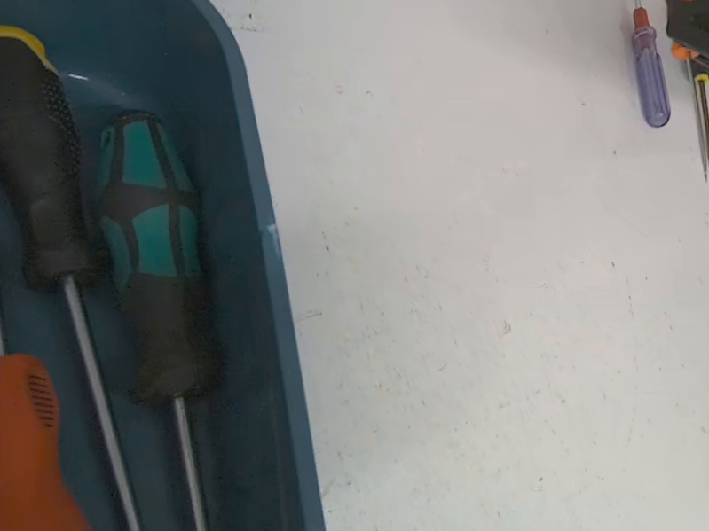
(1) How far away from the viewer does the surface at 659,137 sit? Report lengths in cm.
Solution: about 42.1cm
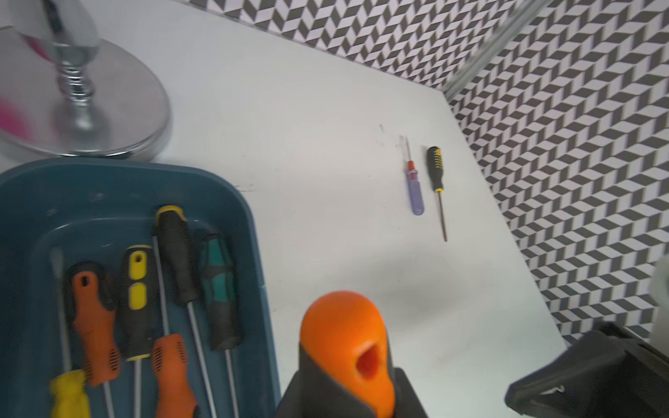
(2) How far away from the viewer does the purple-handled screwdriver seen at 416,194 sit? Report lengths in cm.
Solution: about 49.5cm
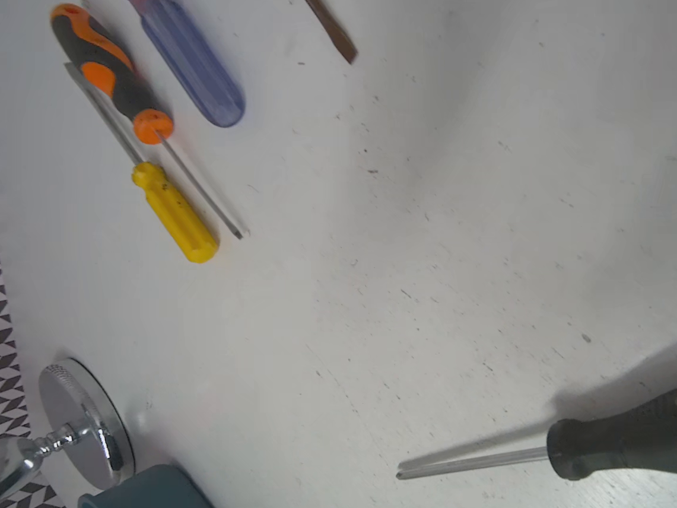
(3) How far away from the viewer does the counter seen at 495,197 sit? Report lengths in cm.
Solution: about 14.5cm
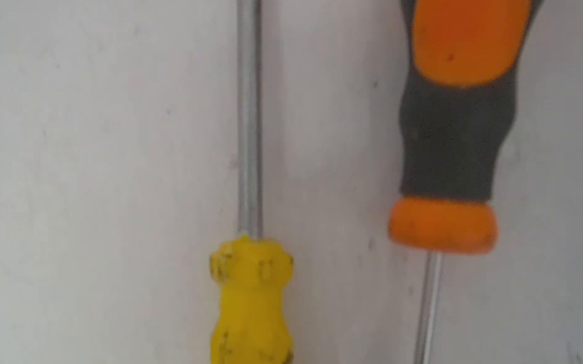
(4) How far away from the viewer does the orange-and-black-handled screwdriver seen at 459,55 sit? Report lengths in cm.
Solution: about 7.7cm
